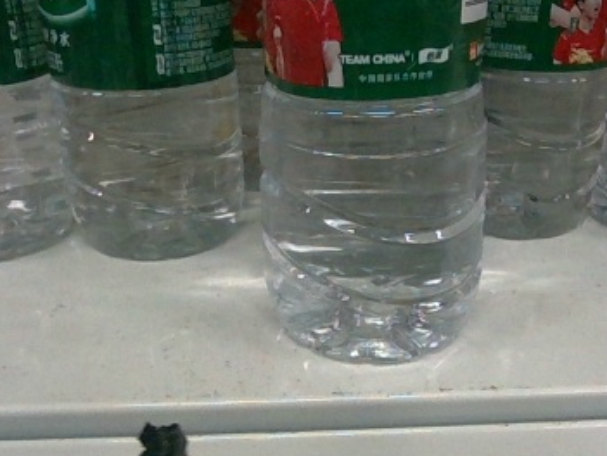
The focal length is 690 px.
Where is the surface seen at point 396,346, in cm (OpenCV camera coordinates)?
(2.6, 3.4, 19.2)

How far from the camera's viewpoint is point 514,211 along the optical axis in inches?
10.17

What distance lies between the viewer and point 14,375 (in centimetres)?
19.1

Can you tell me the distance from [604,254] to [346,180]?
0.428ft

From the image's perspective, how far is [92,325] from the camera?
0.701ft

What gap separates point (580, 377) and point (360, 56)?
4.16 inches

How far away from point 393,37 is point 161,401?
4.20 inches

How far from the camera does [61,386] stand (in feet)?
0.61

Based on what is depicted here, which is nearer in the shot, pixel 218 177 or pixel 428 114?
pixel 428 114

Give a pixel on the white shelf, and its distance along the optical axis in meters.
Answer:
(289, 373), 0.188 meters

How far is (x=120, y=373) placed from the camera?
0.19 metres

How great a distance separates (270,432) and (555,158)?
0.477 feet

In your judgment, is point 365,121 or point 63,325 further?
point 63,325

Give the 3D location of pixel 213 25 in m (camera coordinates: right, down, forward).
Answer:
(-0.028, -0.063, 0.224)

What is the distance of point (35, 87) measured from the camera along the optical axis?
238 mm

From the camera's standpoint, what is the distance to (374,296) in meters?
0.18

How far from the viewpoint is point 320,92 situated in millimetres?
155
